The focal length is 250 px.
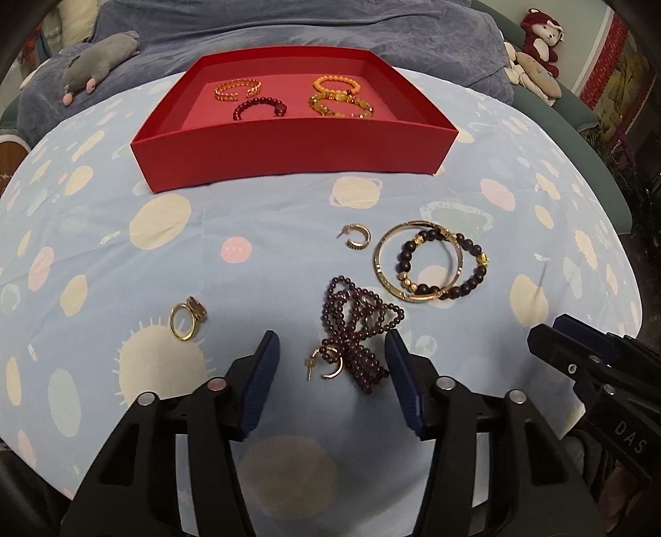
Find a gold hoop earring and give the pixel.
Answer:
(327, 365)

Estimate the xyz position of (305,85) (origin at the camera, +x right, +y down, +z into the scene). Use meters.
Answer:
(-0.033, -0.235, 0.265)

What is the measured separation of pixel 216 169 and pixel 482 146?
0.993 feet

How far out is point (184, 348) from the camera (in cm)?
11.4

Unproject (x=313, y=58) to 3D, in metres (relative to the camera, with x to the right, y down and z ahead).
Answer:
(-0.025, -0.294, 0.266)

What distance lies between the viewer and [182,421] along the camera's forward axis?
2.41 inches

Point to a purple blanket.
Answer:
(289, 28)

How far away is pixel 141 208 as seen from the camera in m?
0.15

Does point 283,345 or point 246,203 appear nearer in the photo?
point 283,345

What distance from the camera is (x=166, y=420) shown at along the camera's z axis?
0.06 metres

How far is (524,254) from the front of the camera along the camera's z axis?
176mm

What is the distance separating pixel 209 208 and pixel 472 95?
53.8cm

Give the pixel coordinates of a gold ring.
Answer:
[183,322]

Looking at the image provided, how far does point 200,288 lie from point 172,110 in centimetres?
18.3

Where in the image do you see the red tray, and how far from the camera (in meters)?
[289,153], 0.161 meters

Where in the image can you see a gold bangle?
(376, 264)

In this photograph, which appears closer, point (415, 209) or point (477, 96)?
point (415, 209)

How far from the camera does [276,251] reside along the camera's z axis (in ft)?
0.49

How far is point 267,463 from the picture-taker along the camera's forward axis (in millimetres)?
93

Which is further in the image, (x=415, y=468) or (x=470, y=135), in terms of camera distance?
(x=470, y=135)

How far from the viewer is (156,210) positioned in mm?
152

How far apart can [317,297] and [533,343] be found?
130 mm

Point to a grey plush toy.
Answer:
(100, 56)
